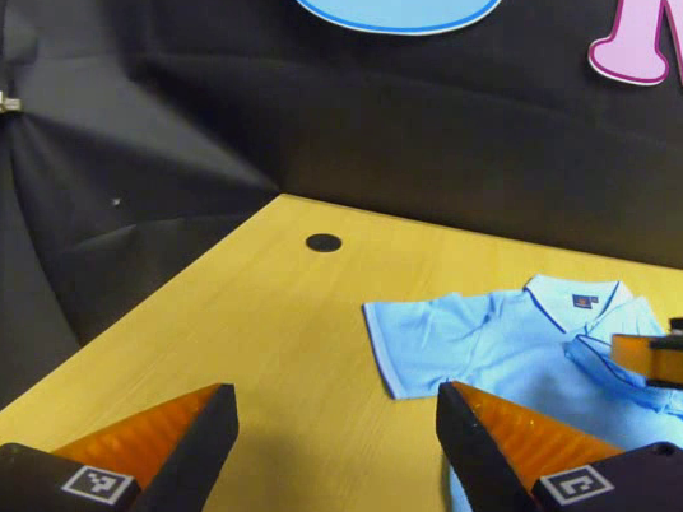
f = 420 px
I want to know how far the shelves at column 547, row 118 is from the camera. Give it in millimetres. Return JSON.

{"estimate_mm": null}

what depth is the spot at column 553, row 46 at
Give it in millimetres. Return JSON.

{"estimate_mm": 372}

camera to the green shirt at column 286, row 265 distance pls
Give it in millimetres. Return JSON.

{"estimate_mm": null}

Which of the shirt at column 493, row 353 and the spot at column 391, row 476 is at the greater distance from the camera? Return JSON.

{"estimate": "shirt at column 493, row 353"}

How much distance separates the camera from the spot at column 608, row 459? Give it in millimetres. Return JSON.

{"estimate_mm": 75}

